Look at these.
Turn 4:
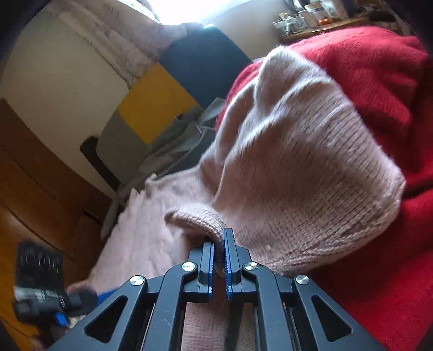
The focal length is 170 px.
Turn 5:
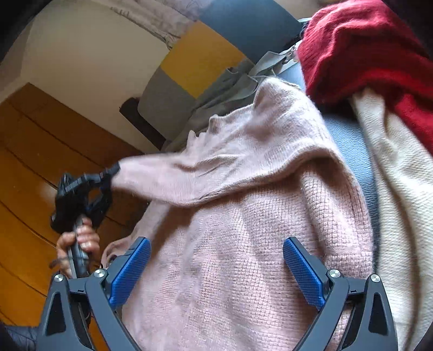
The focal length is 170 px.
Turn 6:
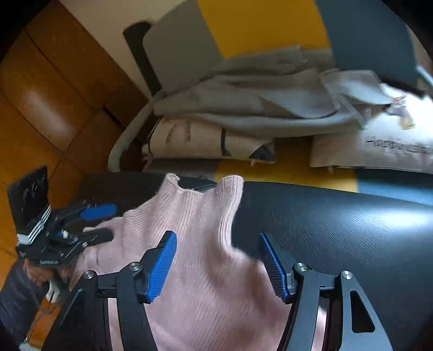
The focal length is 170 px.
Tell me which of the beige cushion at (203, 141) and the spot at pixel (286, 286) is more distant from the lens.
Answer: beige cushion at (203, 141)
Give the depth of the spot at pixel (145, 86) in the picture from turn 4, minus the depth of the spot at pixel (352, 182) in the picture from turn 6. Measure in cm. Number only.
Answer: 45
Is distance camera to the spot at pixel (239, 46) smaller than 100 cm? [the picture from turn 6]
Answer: yes
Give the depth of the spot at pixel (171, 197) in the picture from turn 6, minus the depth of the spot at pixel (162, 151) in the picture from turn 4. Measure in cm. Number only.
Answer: -65
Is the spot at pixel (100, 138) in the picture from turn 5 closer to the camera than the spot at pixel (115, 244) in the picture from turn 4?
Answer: no
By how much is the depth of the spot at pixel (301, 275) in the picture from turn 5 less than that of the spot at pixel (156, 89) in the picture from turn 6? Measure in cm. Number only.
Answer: 67
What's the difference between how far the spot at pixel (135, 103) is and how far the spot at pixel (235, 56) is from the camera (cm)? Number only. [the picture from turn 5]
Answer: 37
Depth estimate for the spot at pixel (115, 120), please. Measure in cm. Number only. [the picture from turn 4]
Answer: 84
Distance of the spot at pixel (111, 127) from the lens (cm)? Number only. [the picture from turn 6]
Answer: 92
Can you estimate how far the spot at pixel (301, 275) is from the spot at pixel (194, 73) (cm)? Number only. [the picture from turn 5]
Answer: 97
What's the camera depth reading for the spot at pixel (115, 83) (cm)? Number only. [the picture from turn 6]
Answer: 86
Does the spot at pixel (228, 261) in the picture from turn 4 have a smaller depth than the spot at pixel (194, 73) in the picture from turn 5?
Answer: yes
